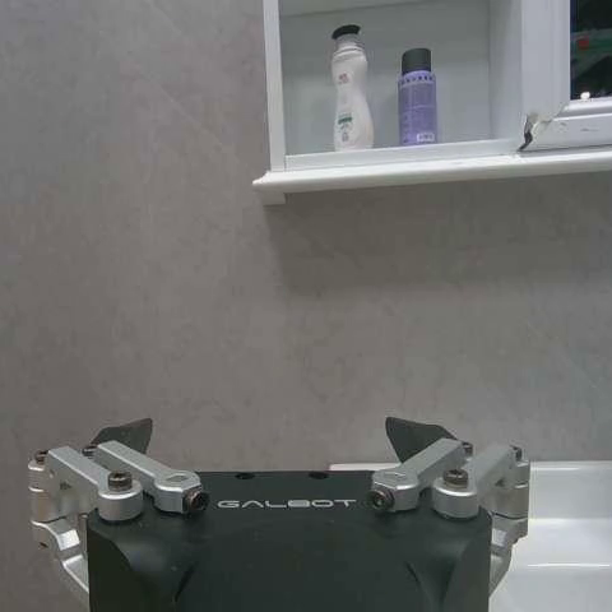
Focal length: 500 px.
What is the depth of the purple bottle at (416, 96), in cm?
58.6
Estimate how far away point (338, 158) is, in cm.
57.0
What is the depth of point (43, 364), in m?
0.746
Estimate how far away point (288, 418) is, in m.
0.706
